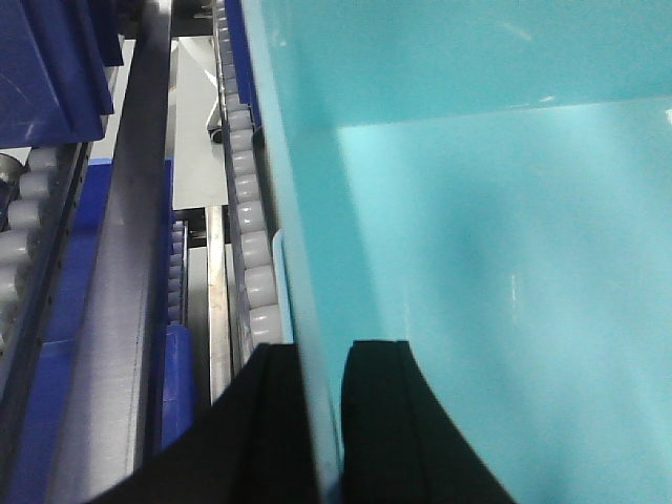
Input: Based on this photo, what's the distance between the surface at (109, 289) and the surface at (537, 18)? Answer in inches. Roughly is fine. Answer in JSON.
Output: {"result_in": 11}
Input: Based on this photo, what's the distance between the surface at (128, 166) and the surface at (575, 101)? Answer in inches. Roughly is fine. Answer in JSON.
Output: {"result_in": 13}
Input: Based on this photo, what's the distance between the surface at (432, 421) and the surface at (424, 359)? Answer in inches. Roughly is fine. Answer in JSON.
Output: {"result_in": 5}
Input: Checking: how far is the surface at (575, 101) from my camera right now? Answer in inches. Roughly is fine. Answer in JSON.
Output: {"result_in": 9}
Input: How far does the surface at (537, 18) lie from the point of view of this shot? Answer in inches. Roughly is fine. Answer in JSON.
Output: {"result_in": 8}
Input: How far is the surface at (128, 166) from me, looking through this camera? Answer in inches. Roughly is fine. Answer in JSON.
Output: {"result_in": 16}
